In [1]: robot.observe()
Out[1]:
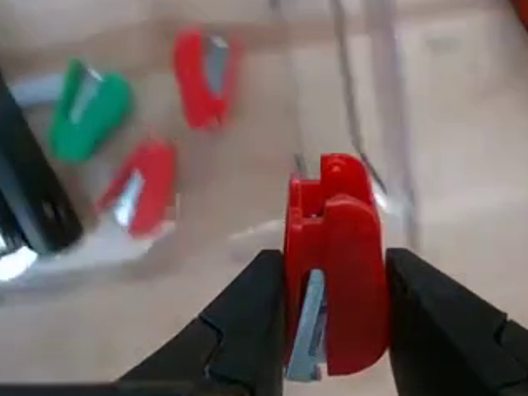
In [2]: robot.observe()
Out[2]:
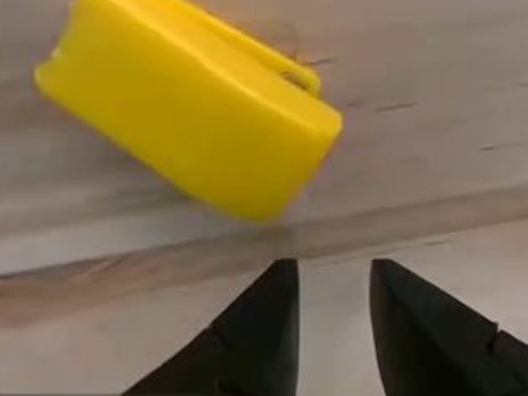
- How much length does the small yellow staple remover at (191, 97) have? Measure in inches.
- 1.4 in
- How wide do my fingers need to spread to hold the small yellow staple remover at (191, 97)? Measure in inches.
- 0.9 in
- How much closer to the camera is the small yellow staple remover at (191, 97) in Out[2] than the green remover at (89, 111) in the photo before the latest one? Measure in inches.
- 5.6 in
